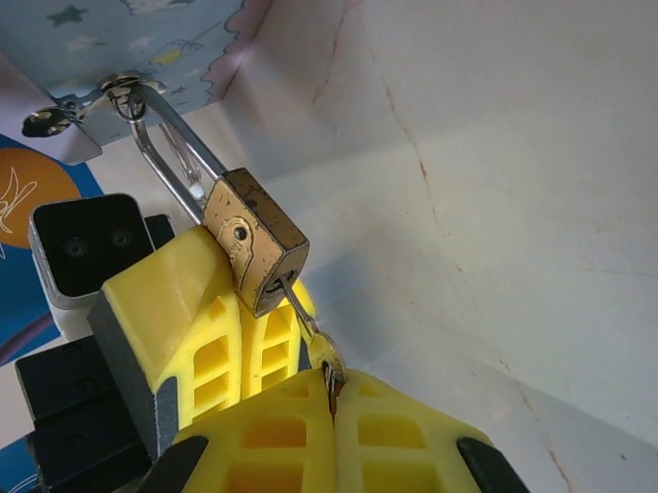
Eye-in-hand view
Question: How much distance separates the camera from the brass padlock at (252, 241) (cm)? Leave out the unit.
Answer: 9.5

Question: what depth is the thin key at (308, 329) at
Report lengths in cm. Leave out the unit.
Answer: 9.9

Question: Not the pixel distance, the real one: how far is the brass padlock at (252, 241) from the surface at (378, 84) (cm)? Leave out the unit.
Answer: 4.4

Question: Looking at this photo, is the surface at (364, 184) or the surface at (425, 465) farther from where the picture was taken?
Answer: surface at (364, 184)

